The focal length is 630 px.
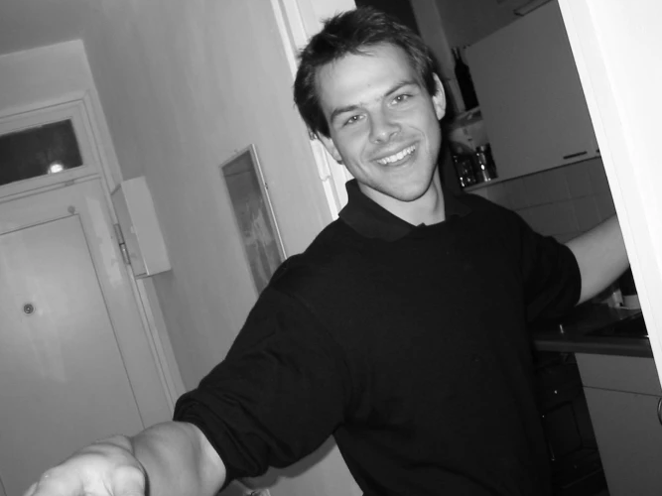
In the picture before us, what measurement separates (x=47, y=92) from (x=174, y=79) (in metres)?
1.37

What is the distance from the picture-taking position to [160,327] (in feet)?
10.8

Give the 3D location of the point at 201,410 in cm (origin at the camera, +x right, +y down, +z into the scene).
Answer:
(-16, 20, 79)

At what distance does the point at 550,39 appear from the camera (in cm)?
256

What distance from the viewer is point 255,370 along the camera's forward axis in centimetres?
84

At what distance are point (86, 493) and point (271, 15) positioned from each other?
1125 mm

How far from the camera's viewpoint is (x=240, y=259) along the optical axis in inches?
79.6

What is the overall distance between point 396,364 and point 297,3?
85 centimetres

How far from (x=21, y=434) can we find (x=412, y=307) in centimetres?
278

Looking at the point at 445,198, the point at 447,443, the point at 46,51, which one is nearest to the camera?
the point at 447,443

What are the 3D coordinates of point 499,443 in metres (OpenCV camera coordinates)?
(0.27, 0.32, 1.01)

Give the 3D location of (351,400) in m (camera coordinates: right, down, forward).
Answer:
(0.03, 0.23, 0.96)

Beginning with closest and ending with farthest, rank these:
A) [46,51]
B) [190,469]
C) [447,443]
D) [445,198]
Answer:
[190,469], [447,443], [445,198], [46,51]

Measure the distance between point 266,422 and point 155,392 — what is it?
2690 millimetres

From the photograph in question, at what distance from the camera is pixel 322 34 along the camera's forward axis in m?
1.15

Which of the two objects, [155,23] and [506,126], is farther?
[506,126]

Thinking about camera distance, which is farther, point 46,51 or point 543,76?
point 46,51

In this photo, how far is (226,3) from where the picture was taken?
1628 millimetres

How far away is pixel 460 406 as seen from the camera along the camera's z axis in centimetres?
100

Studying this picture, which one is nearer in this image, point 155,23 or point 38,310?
point 155,23

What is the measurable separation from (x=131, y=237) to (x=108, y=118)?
670mm

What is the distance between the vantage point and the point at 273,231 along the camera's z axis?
1.74m

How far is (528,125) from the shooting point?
2.78m
